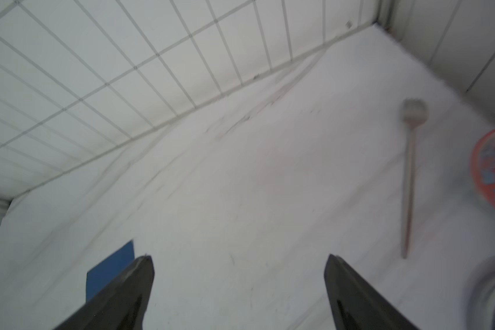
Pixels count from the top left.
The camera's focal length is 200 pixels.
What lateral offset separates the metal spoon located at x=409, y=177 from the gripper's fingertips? 230 mm right
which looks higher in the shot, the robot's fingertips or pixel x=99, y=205 pixel x=99, y=205
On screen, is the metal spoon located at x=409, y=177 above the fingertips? yes
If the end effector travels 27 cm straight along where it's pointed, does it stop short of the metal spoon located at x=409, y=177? no
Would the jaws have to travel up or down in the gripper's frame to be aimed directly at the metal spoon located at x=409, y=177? down
